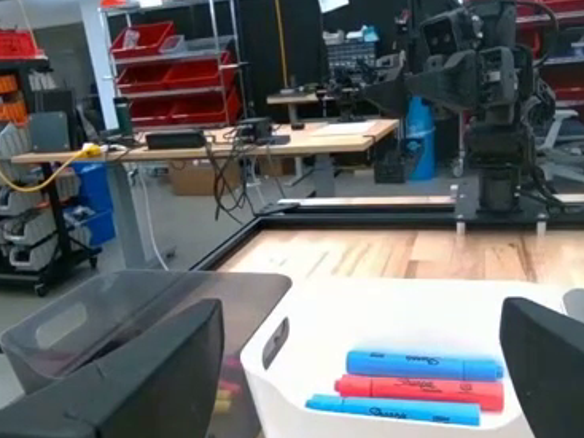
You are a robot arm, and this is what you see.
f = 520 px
Q1. my fingertips and the teal marker at pixel (409, 406): how far apart? Report lengths in cm.
A1. 26.9

